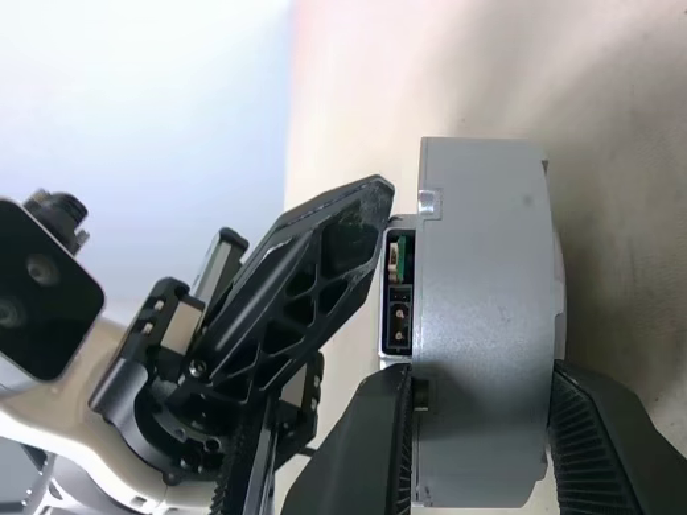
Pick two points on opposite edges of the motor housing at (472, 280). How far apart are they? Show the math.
Physical span ≈ 7.4 cm
Edges: (466, 507), (476, 138)
Span in pixels = √((476 − 466)² + (507 − 138)²) = 369 px
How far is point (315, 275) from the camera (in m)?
0.12
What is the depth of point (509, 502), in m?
0.10
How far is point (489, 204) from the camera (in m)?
0.10
